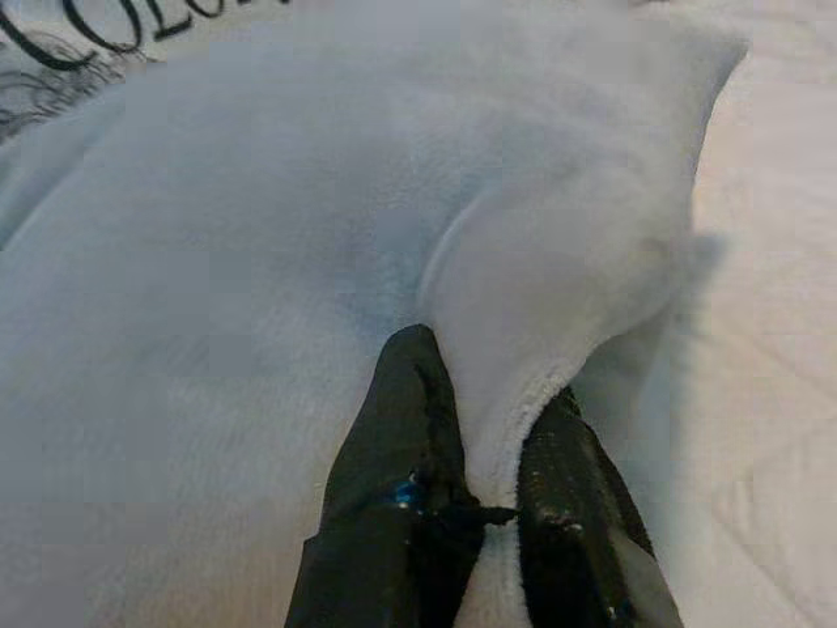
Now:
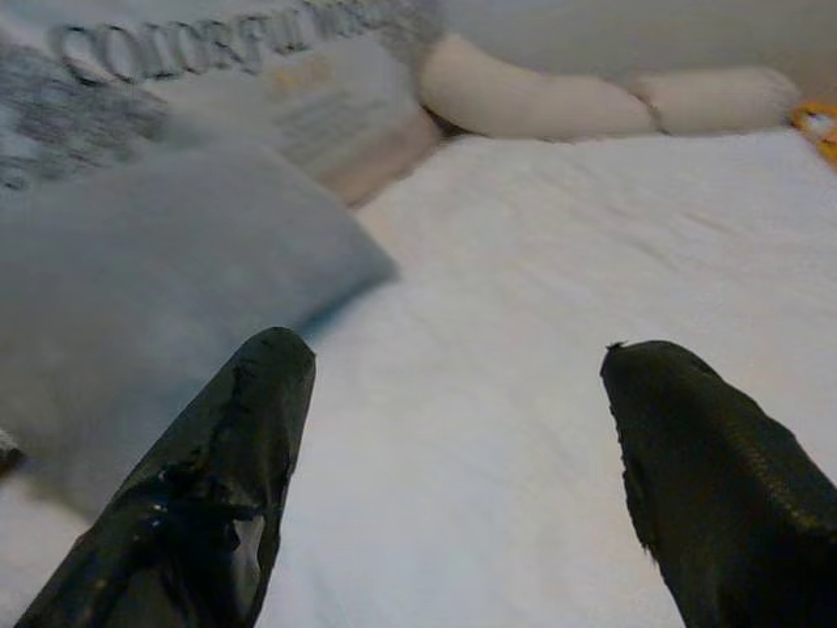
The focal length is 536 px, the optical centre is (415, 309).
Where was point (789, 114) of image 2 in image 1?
out of view
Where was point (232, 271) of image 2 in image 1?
hidden
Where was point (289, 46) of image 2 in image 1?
out of view
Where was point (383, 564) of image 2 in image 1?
out of view
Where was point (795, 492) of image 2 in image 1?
on the gripper
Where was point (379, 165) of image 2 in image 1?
hidden
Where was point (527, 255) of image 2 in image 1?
[796, 173]
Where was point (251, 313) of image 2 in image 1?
hidden
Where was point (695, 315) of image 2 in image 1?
out of view
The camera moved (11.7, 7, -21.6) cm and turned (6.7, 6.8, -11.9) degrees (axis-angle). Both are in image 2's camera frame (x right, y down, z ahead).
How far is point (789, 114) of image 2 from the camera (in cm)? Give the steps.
Same point in image 1: out of view, so can't triangulate
Depth ≈ 100.4 cm
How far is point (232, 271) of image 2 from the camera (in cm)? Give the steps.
Same point in image 1: hidden, so can't triangulate
Depth ≈ 47.7 cm
